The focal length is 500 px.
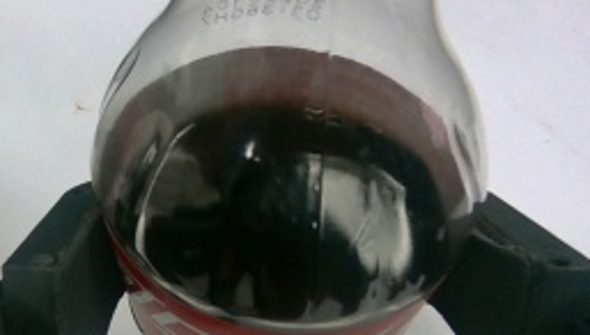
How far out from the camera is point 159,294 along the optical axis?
0.076 metres

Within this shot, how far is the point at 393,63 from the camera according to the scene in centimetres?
7.0

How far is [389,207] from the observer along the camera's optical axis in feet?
0.245

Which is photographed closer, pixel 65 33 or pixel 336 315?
pixel 336 315

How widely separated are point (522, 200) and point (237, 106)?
0.235 meters

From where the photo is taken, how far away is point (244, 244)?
0.071m

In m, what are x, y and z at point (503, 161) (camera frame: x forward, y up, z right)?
(0.285, 0.003, 0.111)

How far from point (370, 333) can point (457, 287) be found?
0.026m

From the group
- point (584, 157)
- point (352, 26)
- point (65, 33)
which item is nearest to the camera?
point (352, 26)

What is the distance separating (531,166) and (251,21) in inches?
10.06

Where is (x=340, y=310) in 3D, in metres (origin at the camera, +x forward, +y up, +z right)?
(0.074, -0.021, 0.007)

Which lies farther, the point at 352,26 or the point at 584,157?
the point at 584,157

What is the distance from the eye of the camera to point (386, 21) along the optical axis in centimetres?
6.7

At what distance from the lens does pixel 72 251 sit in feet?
0.242

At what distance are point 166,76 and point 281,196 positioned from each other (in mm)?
25

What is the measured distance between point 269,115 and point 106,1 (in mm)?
342

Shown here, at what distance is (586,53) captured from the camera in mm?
354

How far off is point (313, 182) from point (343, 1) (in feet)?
0.078

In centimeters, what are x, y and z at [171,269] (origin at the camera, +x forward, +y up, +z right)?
(7.3, -1.5, -1.9)

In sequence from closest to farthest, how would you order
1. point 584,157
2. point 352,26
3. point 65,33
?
1. point 352,26
2. point 584,157
3. point 65,33

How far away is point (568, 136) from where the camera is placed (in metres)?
0.302

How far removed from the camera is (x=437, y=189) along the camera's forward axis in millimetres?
79

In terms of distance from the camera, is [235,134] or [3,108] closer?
[235,134]
